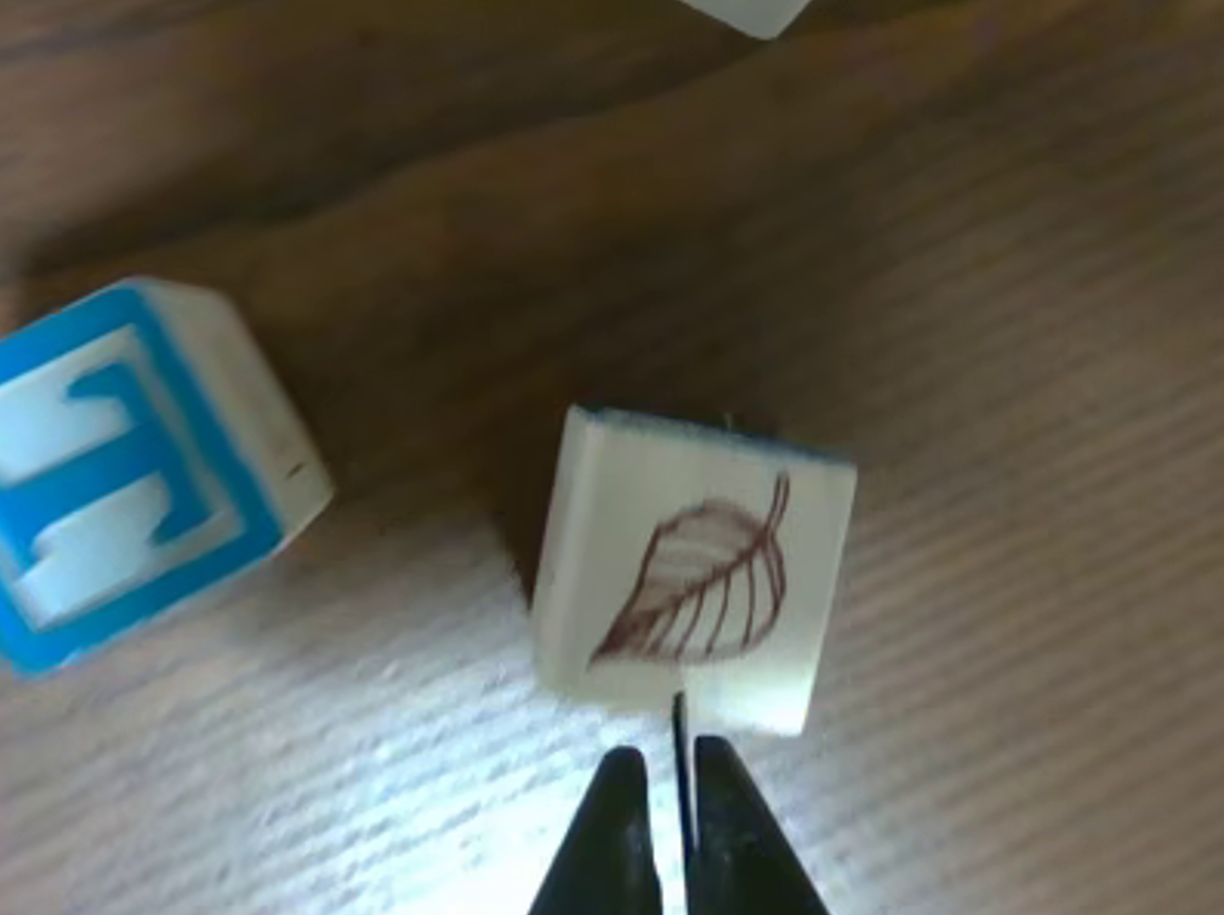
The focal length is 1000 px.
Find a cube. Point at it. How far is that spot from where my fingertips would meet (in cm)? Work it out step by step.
Where the fingertips would meet: at (641, 836), depth ≈ 9.5 cm
Cube: at (103, 469), depth ≈ 9.7 cm
Ahead = object depth - fingertip depth = 9.7 - 9.5 = 0.2 cm
Right of the fingertips ≈ -5.2 cm
Down from the fingertips ≈ -3.5 cm
Total distance = sqrt(ahead^2 + right^2 + down^2) = sqrt(0.2^2 + (-5.2)^2 + (-3.5)^2) = 6.3 cm
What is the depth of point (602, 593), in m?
0.107
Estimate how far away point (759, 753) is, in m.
0.142
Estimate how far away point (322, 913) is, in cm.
13.6
